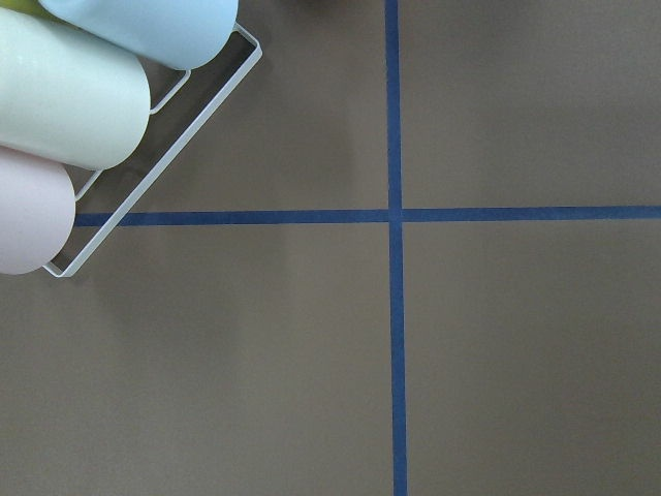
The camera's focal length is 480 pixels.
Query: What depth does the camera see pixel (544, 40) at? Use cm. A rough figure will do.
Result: 36 centimeters.
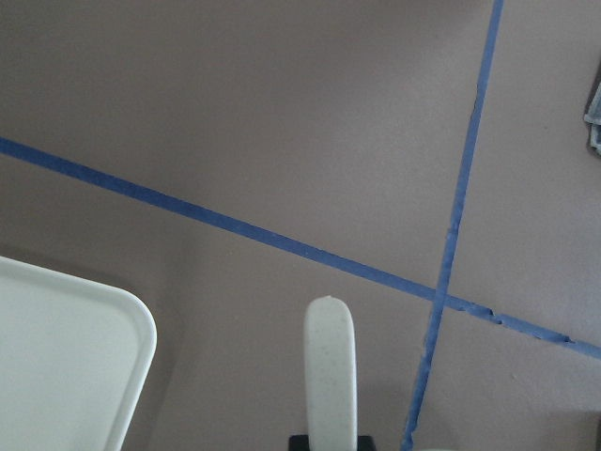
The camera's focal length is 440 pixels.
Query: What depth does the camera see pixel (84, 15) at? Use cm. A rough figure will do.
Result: 31 centimeters.
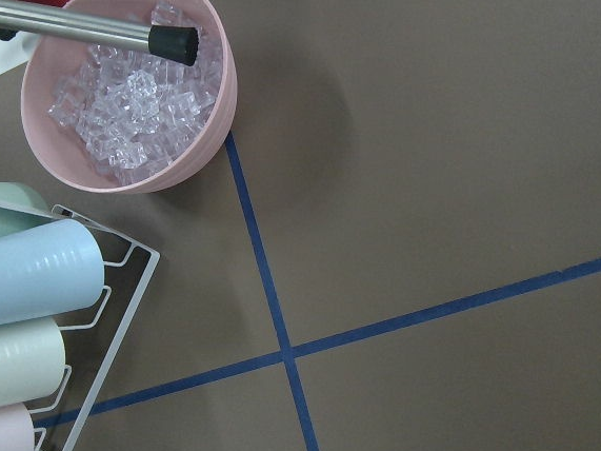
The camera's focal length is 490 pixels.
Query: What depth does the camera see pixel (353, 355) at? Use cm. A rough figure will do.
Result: 42 centimeters.
